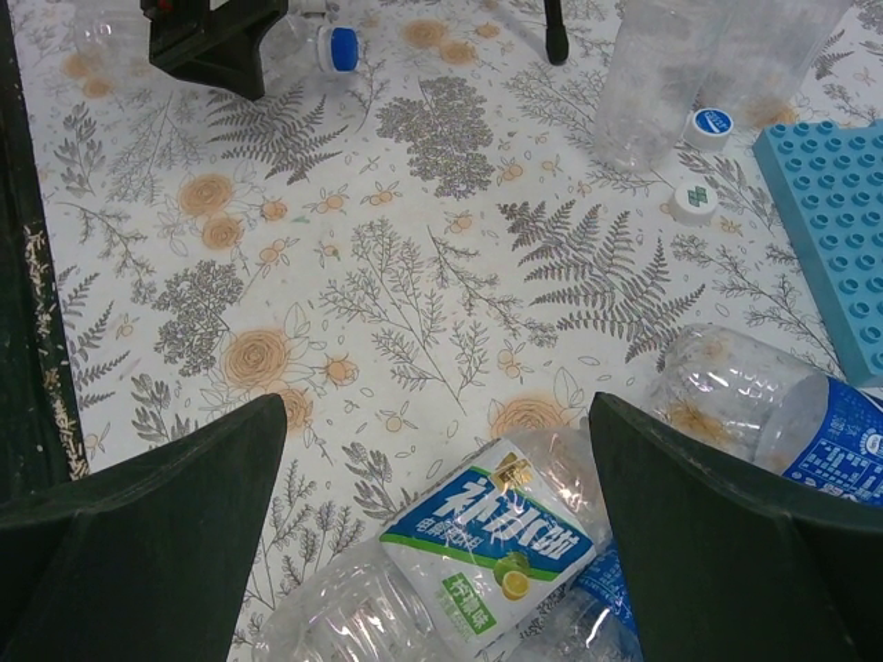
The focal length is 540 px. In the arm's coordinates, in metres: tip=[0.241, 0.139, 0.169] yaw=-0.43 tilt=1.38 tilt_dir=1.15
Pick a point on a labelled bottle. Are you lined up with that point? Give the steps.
Labelled bottle: at (589, 628)
Spot straight below the gripper: (447, 489)
Offset right in the image ~ 0.056 m
Offset up in the image ~ -0.053 m
Image right, in the arm's axes = (cos(yaw), sin(yaw)) = (cos(-0.43), sin(-0.43)) = (0.909, -0.417)
Image up, in the arm's axes = (-sin(yaw), cos(yaw)) = (0.417, 0.909)
Move = offset right * image right + offset up * image up = 0.056 * (0.909, -0.417) + (-0.053) * (0.417, 0.909) = (0.029, -0.072) m
Target = tip + move = (0.241, 0.139) + (0.029, -0.072) = (0.270, 0.067) m
Distance to move = sqrt(0.029**2 + (-0.072)**2) = 0.078 m
Lined up (within 0.02 m)? 0.078 >= 0.02, so no
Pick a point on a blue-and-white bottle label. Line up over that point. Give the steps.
Blue-and-white bottle label: at (842, 462)
Spot straight below the gripper: (447, 489)
Offset right in the image ~ 0.174 m
Offset up in the image ~ 0.011 m
Image right, in the arm's axes = (cos(yaw), sin(yaw)) = (cos(-0.43), sin(-0.43)) = (0.909, -0.417)
Image up, in the arm's axes = (-sin(yaw), cos(yaw)) = (0.417, 0.909)
Move = offset right * image right + offset up * image up = 0.174 * (0.909, -0.417) + 0.011 * (0.417, 0.909) = (0.163, -0.063) m
Target = tip + move = (0.241, 0.139) + (0.163, -0.063) = (0.404, 0.076) m
Distance to move = sqrt(0.163**2 + (-0.063)**2) = 0.175 m
Lined up before the move (within 0.02 m)? 0.175 >= 0.02, so no
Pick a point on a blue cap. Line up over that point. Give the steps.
Blue cap: at (345, 42)
Spot straight below the gripper: (447, 489)
Offset right in the image ~ -0.076 m
Offset up in the image ~ 0.339 m
Image right, in the arm's axes = (cos(yaw), sin(yaw)) = (cos(-0.43), sin(-0.43)) = (0.909, -0.417)
Image up, in the arm's axes = (-sin(yaw), cos(yaw)) = (0.417, 0.909)
Move = offset right * image right + offset up * image up = -0.076 * (0.909, -0.417) + 0.339 * (0.417, 0.909) = (0.072, 0.340) m
Target = tip + move = (0.241, 0.139) + (0.072, 0.340) = (0.313, 0.479) m
Distance to move = sqrt(0.072**2 + 0.340**2) = 0.348 m
Lined up before the move (within 0.02 m)? 0.348 >= 0.02, so no
